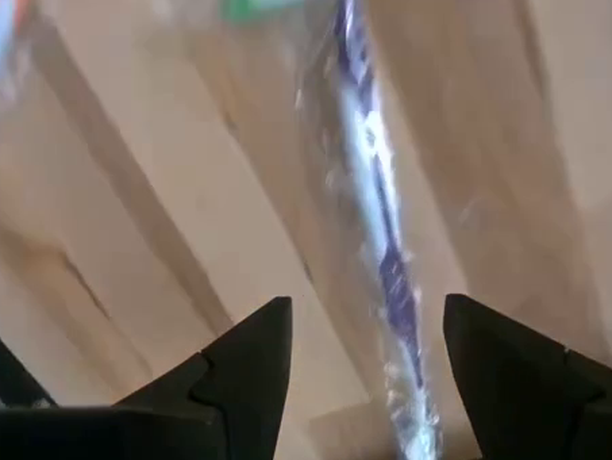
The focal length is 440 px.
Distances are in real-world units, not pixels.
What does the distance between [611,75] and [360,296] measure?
109mm

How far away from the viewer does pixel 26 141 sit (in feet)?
0.491

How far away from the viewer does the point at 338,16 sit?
127 mm

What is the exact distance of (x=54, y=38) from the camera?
0.136 metres

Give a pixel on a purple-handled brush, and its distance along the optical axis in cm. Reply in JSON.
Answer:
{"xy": [376, 249], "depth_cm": 15.5}

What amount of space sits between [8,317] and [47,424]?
174 millimetres

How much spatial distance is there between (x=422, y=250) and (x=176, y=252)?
0.292 ft

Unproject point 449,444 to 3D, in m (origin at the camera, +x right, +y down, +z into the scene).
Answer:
(0.064, 0.096, 0.189)

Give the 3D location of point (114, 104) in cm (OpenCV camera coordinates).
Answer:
(-6.1, -4.0, 14.3)

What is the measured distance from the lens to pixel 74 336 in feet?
0.590

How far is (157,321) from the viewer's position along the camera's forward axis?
17.4 cm

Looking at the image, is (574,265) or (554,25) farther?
(574,265)

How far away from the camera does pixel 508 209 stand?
0.145 m

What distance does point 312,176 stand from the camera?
14.6 cm

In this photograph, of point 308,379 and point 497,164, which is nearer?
point 497,164

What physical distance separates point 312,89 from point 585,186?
0.096 metres

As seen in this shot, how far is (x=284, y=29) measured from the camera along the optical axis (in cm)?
13.0

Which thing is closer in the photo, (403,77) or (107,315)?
(403,77)
